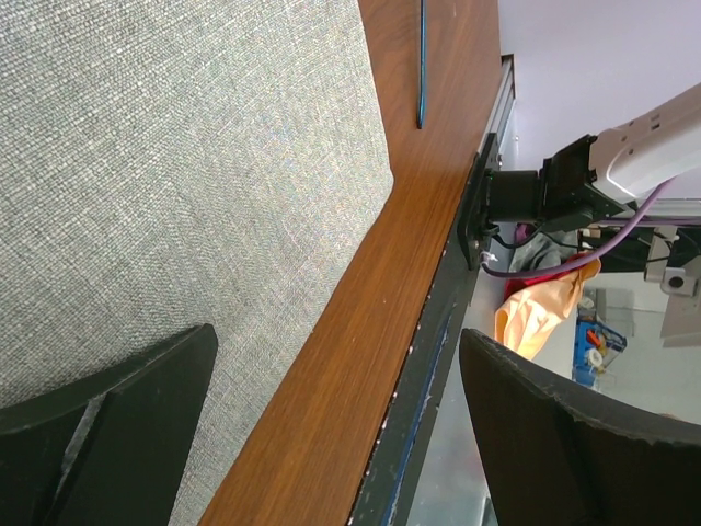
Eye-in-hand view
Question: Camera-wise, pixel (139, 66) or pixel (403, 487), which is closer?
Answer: pixel (139, 66)

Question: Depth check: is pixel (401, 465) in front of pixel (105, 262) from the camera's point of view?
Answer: no

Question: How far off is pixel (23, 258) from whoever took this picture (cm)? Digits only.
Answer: 9.8

